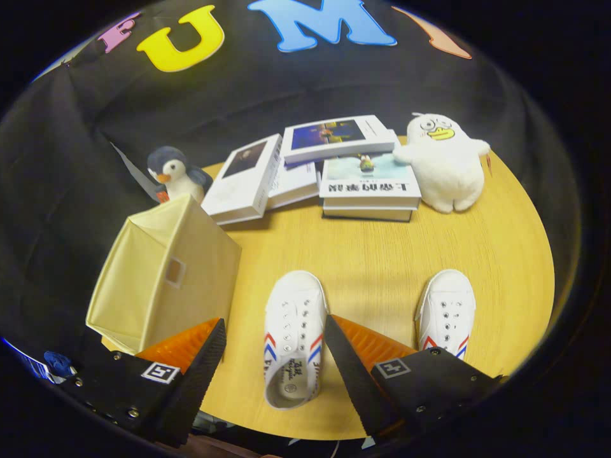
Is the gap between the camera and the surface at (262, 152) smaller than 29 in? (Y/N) Y
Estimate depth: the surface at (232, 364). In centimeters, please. 25.3 cm
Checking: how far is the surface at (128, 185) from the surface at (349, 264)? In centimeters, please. 113.7 cm
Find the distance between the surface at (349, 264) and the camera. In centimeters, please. 32.5 cm
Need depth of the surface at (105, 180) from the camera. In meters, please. 0.640 m
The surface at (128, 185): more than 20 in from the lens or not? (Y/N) Y
